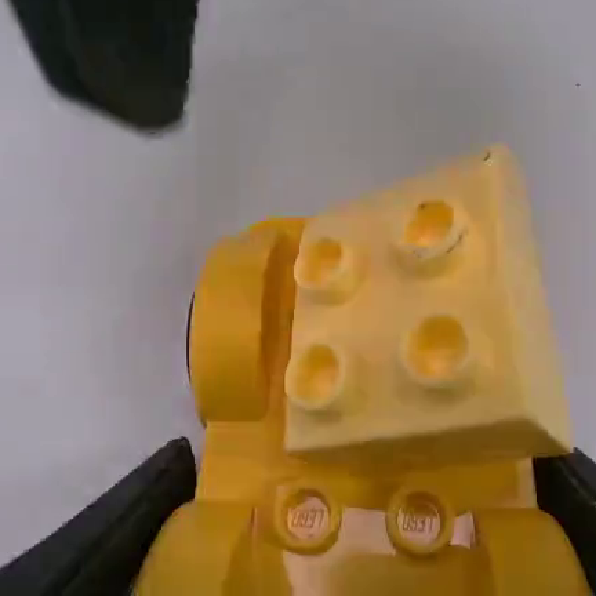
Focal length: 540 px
[request] Please report the left/right offset of the pale yellow four-stud block @ [411, 298] from the gripper. Measure in cm.
[reply] 0.6 cm to the right
